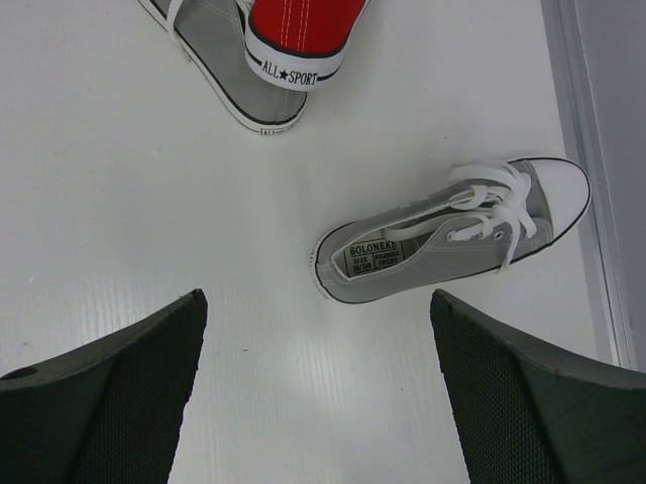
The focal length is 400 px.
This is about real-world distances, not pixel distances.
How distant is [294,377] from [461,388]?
0.224 meters

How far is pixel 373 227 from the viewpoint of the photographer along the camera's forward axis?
276 mm

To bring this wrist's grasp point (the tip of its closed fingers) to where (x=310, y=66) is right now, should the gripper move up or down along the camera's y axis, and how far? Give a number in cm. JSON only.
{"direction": "up", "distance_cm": 12.8}

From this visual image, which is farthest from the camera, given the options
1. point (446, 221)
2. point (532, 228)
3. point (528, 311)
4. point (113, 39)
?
point (528, 311)

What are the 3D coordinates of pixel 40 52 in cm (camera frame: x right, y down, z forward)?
(-22.7, -15.5, 31.7)

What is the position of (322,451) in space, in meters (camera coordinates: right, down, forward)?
(0.001, 0.168, 0.316)

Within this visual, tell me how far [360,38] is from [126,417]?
1.193 ft

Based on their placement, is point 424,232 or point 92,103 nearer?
point 424,232

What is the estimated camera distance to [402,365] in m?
0.333

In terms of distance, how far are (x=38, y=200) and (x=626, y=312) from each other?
0.547 metres

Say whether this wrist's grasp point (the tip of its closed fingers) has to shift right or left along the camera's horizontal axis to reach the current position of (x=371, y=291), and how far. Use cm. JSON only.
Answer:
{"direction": "right", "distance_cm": 3.9}

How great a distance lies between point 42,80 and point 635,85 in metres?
0.549

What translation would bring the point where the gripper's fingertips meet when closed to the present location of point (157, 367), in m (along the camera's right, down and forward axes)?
(-0.041, 0.012, -0.045)

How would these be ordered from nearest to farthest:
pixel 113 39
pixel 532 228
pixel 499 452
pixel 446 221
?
pixel 499 452 → pixel 446 221 → pixel 532 228 → pixel 113 39

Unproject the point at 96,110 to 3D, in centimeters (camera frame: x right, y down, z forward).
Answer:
(-18.3, -10.8, 31.8)

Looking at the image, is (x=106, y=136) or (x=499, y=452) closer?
(x=499, y=452)

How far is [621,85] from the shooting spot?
40.6 centimetres

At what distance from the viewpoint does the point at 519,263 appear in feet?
1.181

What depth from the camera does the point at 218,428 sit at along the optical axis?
0.306 metres

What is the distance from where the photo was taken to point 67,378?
70 millimetres

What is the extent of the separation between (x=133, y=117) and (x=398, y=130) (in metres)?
0.226

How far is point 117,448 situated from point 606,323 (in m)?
0.444

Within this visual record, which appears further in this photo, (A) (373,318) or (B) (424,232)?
(A) (373,318)

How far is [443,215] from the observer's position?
0.283 m

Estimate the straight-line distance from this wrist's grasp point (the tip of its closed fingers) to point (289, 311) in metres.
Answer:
0.180

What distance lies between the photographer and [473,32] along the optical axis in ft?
1.243

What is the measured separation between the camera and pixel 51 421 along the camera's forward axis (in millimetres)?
64
